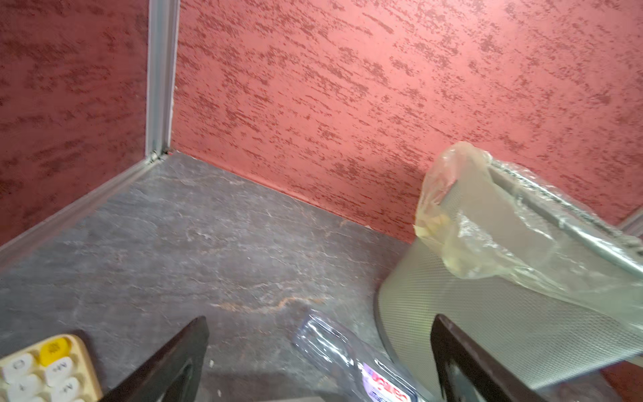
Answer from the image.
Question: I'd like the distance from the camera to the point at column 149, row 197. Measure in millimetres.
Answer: 394 millimetres

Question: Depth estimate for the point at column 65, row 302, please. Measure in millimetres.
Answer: 244 millimetres

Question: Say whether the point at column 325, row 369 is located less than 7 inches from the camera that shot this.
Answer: Nope

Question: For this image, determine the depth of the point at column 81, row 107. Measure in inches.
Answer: 13.1 inches

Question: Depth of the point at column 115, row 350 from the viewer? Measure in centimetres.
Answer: 23.1 centimetres

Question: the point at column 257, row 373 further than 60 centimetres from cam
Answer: Nope

